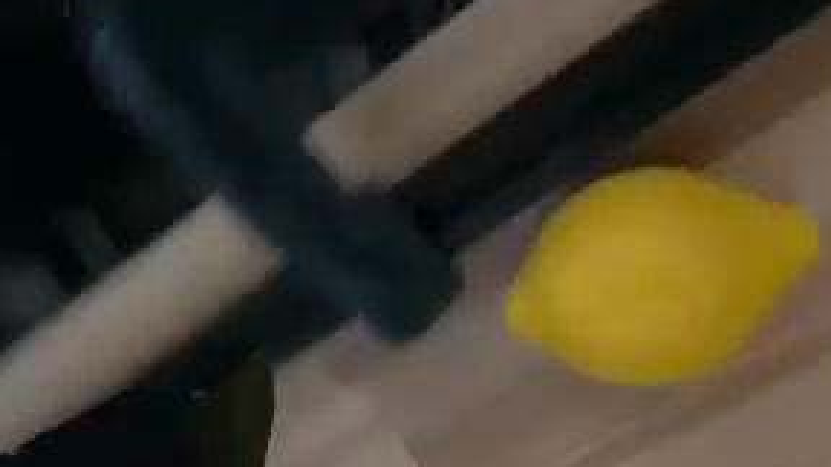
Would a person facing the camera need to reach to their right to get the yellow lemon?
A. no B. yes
A. no
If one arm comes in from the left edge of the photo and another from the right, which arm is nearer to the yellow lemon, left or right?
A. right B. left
A. right
